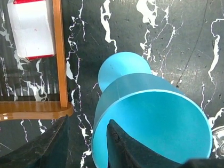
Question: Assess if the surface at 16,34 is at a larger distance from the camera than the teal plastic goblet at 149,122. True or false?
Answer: True.

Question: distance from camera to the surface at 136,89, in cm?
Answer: 13.3 cm.

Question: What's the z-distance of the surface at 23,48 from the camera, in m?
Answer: 0.259 m.

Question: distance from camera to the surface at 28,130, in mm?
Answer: 319 mm.

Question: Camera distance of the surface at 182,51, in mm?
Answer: 292 mm.

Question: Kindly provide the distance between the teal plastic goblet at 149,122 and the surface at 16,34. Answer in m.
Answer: 0.191 m.

